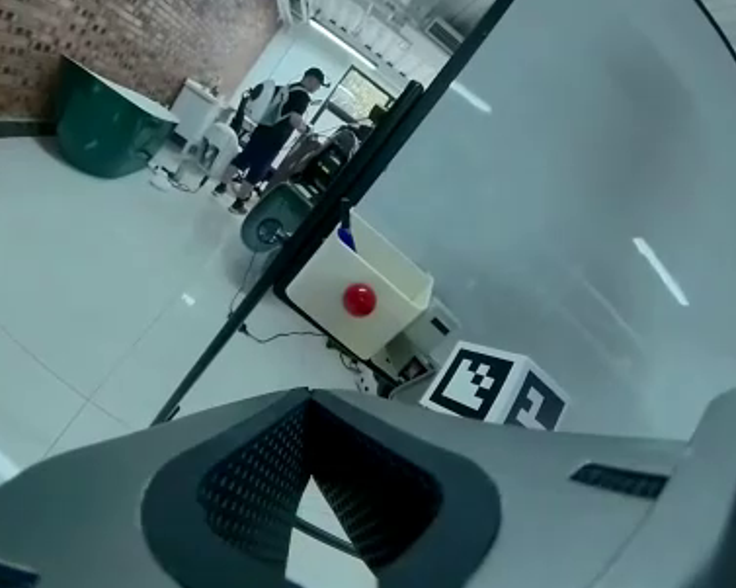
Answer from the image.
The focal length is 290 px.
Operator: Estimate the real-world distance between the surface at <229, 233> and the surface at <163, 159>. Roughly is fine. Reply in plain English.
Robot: A string stretched from the surface at <229, 233> to the surface at <163, 159> would measure 136 cm.
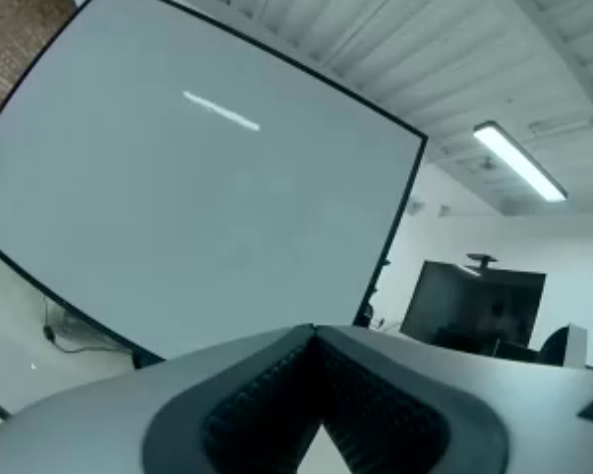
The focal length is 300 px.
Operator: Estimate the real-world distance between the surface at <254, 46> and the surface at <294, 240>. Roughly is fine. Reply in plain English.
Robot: A string stretched from the surface at <254, 46> to the surface at <294, 240> would measure 60 cm.
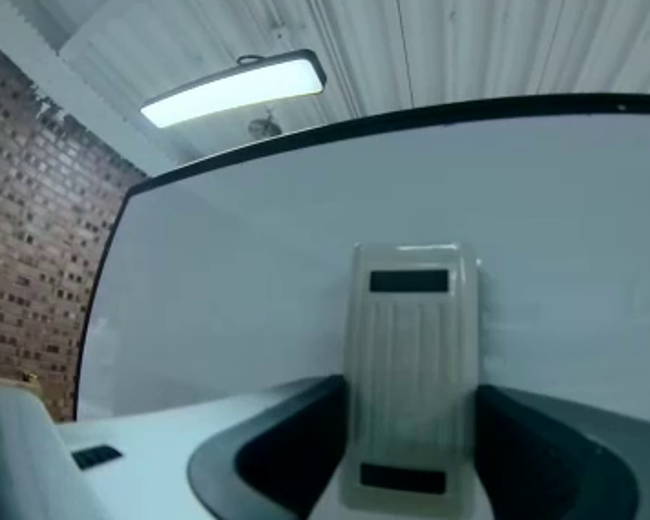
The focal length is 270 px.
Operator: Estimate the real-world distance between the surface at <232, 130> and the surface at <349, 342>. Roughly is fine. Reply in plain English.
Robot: A string stretched from the surface at <232, 130> to the surface at <349, 342> would measure 251 cm.
